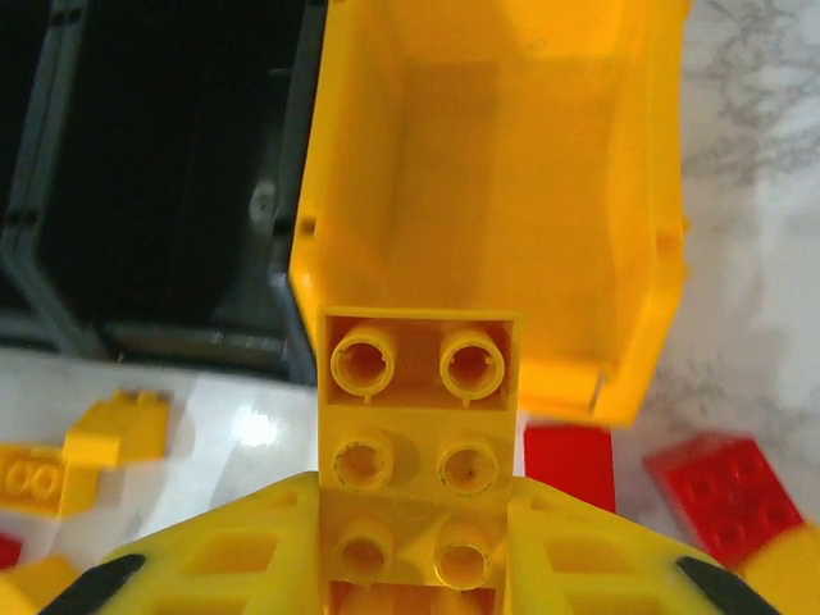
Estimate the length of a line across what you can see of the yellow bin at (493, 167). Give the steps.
Real size: about 12.0 cm
Edges: (299, 209), (682, 213)
Size in pixels = sqrt((682 - 299)^2 + (213 - 209)^2) = 383 px
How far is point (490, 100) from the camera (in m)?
0.24
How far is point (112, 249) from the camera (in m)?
0.23
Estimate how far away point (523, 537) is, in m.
0.07
